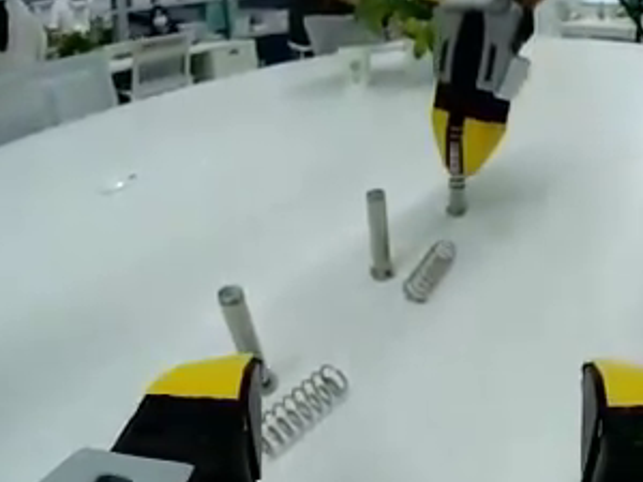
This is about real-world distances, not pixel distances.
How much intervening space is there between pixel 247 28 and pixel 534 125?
480.5 cm

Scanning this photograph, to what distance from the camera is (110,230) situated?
1.351 feet

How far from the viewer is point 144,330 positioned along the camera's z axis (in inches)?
10.74

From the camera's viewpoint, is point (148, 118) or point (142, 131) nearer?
point (142, 131)

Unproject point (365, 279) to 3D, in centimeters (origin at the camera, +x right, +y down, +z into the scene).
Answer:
(2.8, 2.5, 29.7)

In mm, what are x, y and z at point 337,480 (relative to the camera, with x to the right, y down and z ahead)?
(1, 100, 170)

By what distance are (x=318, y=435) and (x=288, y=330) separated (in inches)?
3.08

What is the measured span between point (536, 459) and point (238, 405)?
0.130 meters

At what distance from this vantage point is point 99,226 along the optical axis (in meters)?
0.423

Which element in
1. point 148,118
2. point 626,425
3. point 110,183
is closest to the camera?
point 626,425

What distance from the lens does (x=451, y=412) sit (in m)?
0.191

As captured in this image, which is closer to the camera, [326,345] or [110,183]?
[326,345]

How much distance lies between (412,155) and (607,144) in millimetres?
236

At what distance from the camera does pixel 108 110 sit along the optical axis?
42.12 inches

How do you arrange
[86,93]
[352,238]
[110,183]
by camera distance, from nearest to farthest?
[352,238] → [110,183] → [86,93]

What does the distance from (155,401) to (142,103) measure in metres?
1.119

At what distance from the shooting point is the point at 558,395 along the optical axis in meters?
0.181

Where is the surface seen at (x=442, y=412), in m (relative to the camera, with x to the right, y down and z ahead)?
(0.050, 0.080, 0.192)

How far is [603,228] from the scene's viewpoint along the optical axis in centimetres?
29.5

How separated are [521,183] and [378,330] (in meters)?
0.232

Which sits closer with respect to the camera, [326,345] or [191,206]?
[326,345]

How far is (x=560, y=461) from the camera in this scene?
0.151m

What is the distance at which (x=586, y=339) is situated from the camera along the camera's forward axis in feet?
0.678
